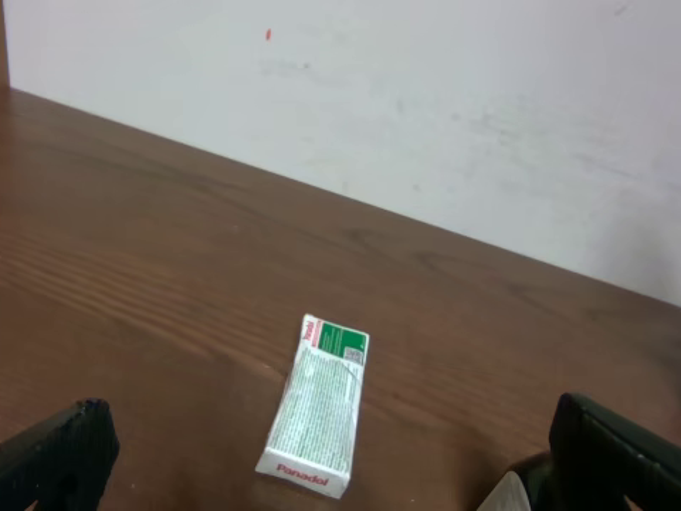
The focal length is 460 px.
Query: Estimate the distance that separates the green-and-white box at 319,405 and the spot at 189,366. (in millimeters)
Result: I get 99 millimeters.
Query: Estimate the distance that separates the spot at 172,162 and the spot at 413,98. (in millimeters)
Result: I get 305 millimeters.
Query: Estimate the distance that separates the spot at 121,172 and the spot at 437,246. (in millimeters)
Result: I get 382 millimeters.
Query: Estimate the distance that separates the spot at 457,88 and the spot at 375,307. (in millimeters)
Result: I get 281 millimeters.
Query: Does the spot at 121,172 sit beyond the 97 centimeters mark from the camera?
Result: No
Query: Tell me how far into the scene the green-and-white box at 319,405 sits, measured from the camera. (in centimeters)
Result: 27.3 centimeters, roughly.
